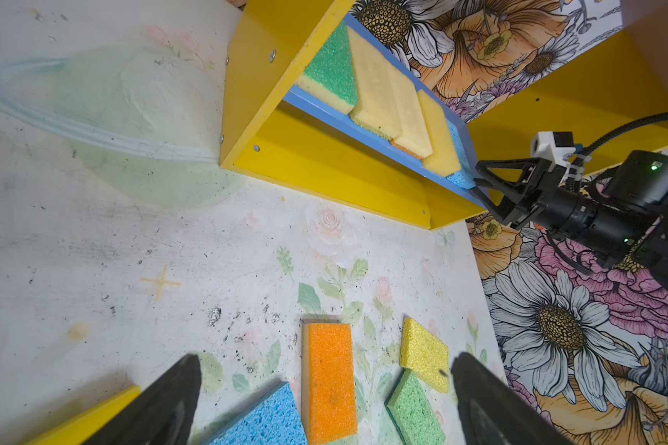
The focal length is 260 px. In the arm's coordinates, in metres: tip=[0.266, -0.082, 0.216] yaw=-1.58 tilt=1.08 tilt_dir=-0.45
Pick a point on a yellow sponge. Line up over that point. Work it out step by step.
Yellow sponge: pixel (443, 164)
Where the gripper would land: (184, 366)
Error right in the picture ≈ 0.248 m
Error up in the picture ≈ 0.235 m
Picture right, in the arm's axes = (cos(yaw), sin(yaw)) = (cos(-1.58), sin(-1.58)) = (-0.009, -1.000)
Picture up, in the arm's axes = (-sin(yaw), cos(yaw)) = (1.000, -0.009)
Move = error right × picture right + error up × picture up = 0.248 × (-0.009, -1.000) + 0.235 × (1.000, -0.009) = (0.233, -0.250) m
Goal = tip + move = (0.266, -0.082) + (0.233, -0.250) = (0.499, -0.332) m
Length of the move = √(0.233² + (-0.250)²) = 0.342 m
Lined up to begin with (within 0.02 m)? 0.342 ≥ 0.02, so no
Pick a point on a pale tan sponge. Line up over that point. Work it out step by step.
Pale tan sponge: pixel (374, 114)
Where the gripper would land: (184, 366)
Error right in the picture ≈ 0.099 m
Error up in the picture ≈ 0.224 m
Picture right, in the arm's axes = (cos(yaw), sin(yaw)) = (cos(-1.58), sin(-1.58)) = (-0.009, -1.000)
Picture up, in the arm's axes = (-sin(yaw), cos(yaw)) = (1.000, -0.009)
Move = error right × picture right + error up × picture up = 0.099 × (-0.009, -1.000) + 0.224 × (1.000, -0.009) = (0.223, -0.101) m
Goal = tip + move = (0.266, -0.082) + (0.223, -0.101) = (0.489, -0.183) m
Length of the move = √(0.223² + (-0.101)²) = 0.245 m
Lined up to begin with (within 0.02 m)? 0.245 ≥ 0.02, so no
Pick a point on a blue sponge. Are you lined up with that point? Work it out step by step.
Blue sponge: pixel (266, 437)
Where the gripper would land: (184, 366)
Error right in the picture ≈ 0.082 m
Error up in the picture ≈ -0.057 m
Picture right, in the arm's axes = (cos(yaw), sin(yaw)) = (cos(-1.58), sin(-1.58)) = (-0.009, -1.000)
Picture up, in the arm's axes = (-sin(yaw), cos(yaw)) = (1.000, -0.009)
Move = error right × picture right + error up × picture up = 0.082 × (-0.009, -1.000) + (-0.057) × (1.000, -0.009) = (-0.058, -0.081) m
Goal = tip + move = (0.266, -0.082) + (-0.058, -0.081) = (0.208, -0.163) m
Length of the move = √((-0.058)² + (-0.081)²) = 0.100 m
Lined up (within 0.02 m)? 0.100 ≥ 0.02, so no
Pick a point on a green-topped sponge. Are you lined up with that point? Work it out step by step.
Green-topped sponge: pixel (408, 405)
Where the gripper would land: (184, 366)
Error right in the picture ≈ 0.307 m
Error up in the picture ≈ -0.052 m
Picture right, in the arm's axes = (cos(yaw), sin(yaw)) = (cos(-1.58), sin(-1.58)) = (-0.009, -1.000)
Picture up, in the arm's axes = (-sin(yaw), cos(yaw)) = (1.000, -0.009)
Move = error right × picture right + error up × picture up = 0.307 × (-0.009, -1.000) + (-0.052) × (1.000, -0.009) = (-0.055, -0.307) m
Goal = tip + move = (0.266, -0.082) + (-0.055, -0.307) = (0.211, -0.389) m
Length of the move = √((-0.055)² + (-0.307)²) = 0.312 m
Lined up (within 0.02 m)? 0.312 ≥ 0.02, so no
